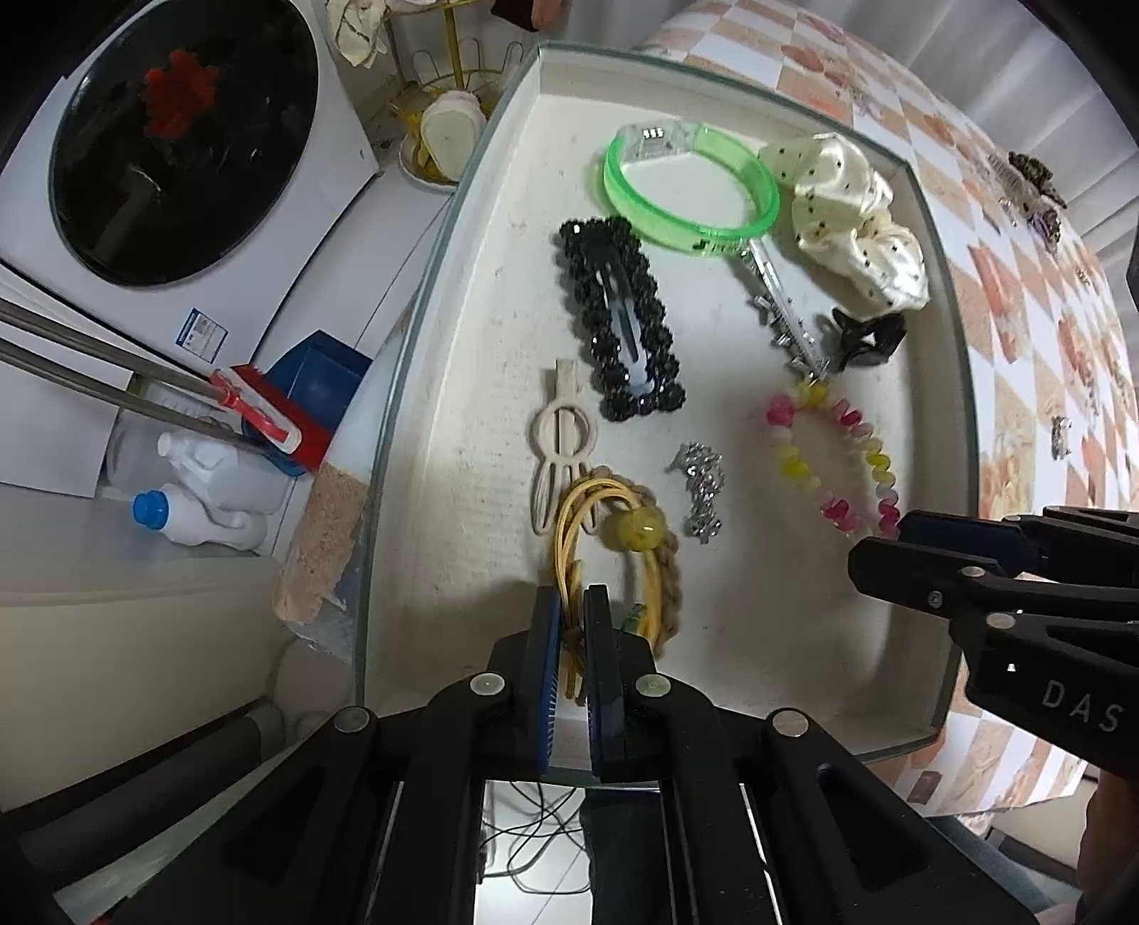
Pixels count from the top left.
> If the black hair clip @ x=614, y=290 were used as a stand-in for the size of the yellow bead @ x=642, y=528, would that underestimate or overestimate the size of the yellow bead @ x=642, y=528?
Overestimate
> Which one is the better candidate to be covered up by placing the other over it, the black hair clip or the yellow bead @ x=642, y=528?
The yellow bead
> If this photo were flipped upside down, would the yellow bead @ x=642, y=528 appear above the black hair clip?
Yes
